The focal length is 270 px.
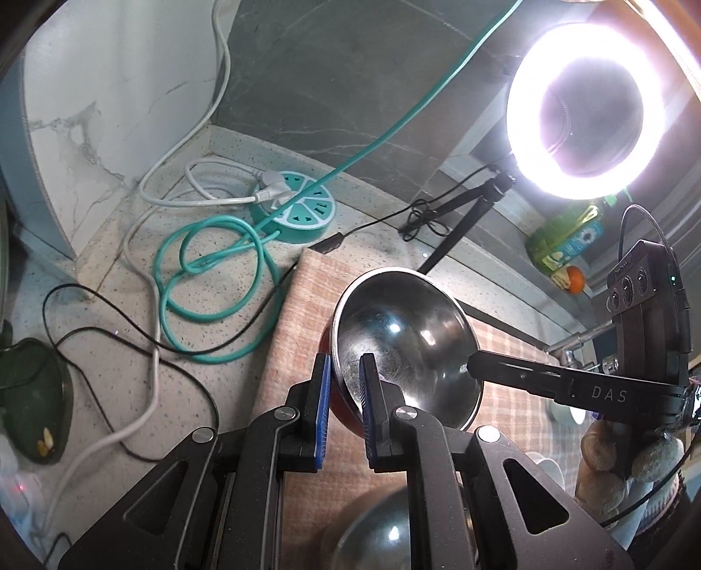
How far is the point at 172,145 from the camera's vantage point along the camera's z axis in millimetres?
265

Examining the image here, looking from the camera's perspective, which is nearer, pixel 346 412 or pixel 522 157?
pixel 346 412

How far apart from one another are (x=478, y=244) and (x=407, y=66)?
0.34m

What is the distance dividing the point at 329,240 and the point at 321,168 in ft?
0.41

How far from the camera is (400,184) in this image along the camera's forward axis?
0.40 m

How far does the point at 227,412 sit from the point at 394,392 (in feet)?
0.62

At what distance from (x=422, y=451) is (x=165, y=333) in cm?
24.5

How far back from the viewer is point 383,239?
42.3cm

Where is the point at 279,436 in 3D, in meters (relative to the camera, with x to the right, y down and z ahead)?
(-0.020, 0.044, 0.071)

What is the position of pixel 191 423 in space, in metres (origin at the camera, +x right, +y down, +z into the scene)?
(-0.140, 0.120, 0.194)

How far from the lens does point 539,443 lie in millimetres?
311

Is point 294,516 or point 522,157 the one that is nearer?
point 294,516

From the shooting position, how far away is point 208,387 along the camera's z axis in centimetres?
21.9

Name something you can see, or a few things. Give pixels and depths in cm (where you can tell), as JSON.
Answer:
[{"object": "checked cloth", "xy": [289, 307], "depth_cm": 25.4}, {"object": "ring light", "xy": [587, 110]}, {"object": "bowl", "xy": [408, 333], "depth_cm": 18.5}, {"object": "dark green dish", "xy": [35, 395]}, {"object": "teal round power strip", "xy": [297, 209]}]

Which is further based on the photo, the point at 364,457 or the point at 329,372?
the point at 364,457

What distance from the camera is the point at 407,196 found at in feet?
1.35

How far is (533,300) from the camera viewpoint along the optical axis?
1.764 feet

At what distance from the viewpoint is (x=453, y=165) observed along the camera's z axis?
0.45 meters
